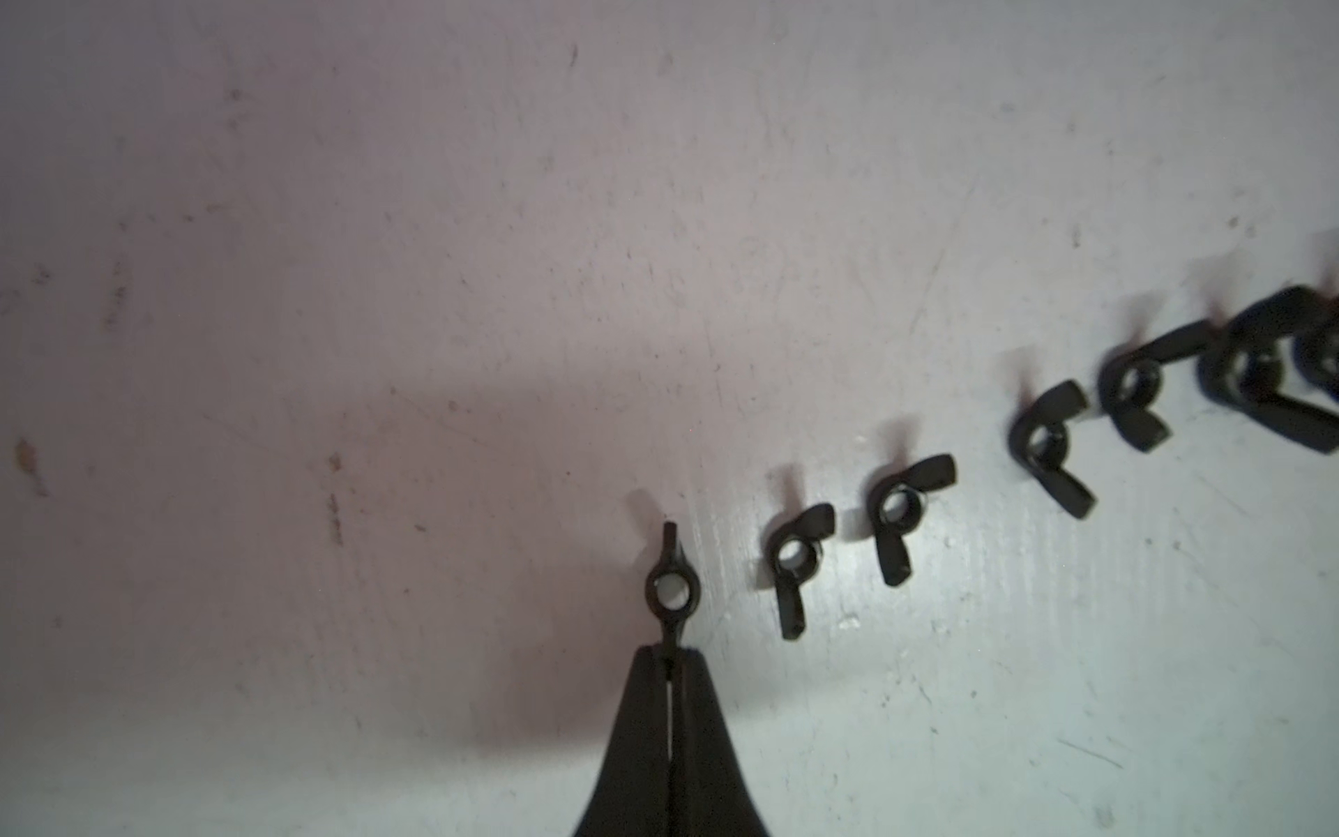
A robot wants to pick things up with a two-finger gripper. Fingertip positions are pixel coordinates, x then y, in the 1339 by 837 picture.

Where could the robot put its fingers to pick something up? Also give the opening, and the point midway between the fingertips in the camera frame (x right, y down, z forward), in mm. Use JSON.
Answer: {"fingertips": [[1001, 543], [1091, 331]], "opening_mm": 47, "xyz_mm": [82, 6, 102]}

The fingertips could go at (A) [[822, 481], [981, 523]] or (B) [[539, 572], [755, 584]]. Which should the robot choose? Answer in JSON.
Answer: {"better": "A", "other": "misses"}

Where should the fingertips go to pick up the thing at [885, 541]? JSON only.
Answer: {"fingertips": [[795, 516], [997, 523]]}

